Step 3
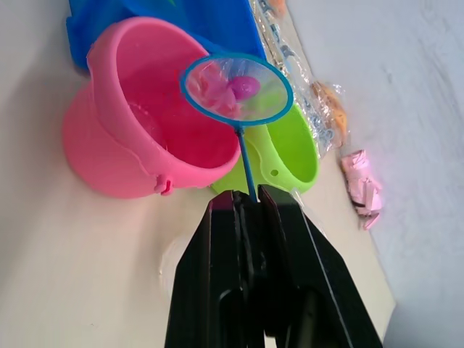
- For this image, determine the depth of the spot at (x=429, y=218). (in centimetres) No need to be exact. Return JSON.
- {"result_cm": 63}
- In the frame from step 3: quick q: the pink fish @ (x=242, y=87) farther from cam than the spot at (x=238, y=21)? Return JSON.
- {"result": false}
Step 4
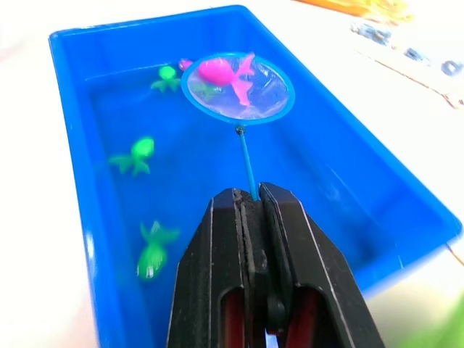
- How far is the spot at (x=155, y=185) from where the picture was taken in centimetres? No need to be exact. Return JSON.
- {"result_cm": 22}
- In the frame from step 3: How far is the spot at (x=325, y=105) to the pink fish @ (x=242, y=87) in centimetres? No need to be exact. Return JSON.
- {"result_cm": 49}
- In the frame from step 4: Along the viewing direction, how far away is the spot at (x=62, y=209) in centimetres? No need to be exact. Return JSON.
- {"result_cm": 22}
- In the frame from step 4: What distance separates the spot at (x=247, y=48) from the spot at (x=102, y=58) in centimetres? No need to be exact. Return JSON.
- {"result_cm": 15}
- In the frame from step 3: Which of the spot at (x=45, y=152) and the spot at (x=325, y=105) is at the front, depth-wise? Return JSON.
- {"result": "spot at (x=45, y=152)"}
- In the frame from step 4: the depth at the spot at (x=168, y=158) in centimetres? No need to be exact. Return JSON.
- {"result_cm": 24}
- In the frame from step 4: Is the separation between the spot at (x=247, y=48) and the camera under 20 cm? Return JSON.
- {"result": false}
